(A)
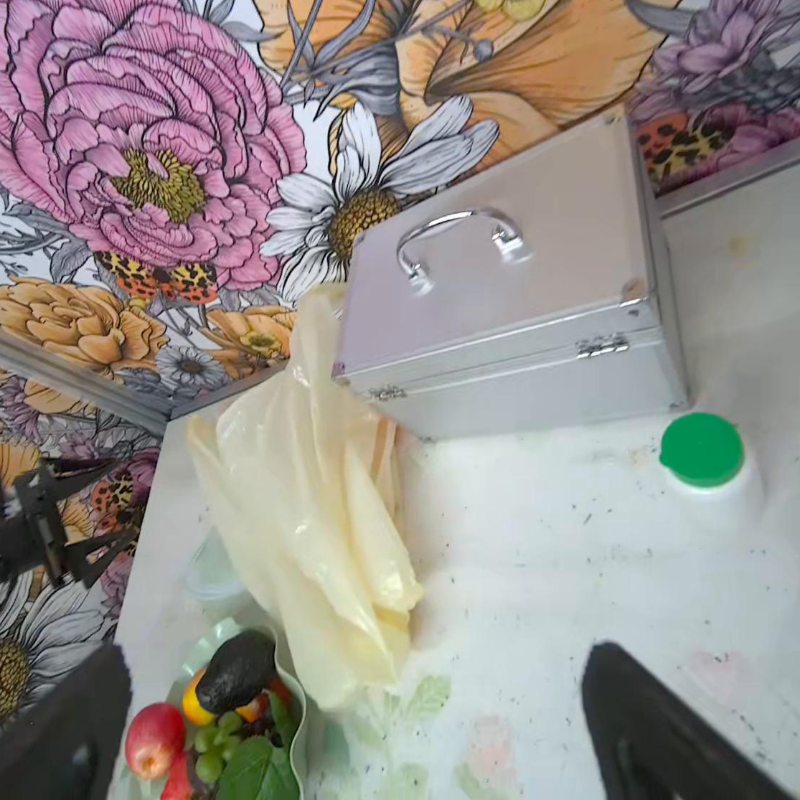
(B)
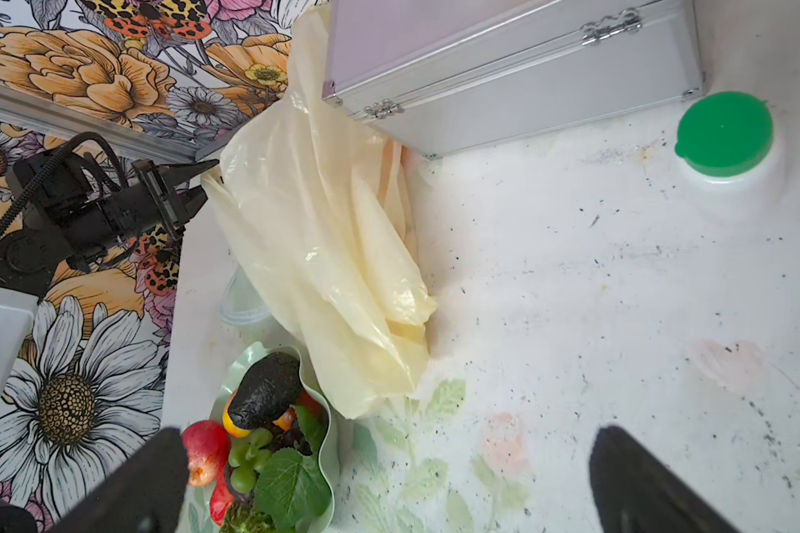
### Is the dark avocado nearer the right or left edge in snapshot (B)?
Left

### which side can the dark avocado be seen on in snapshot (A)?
Left

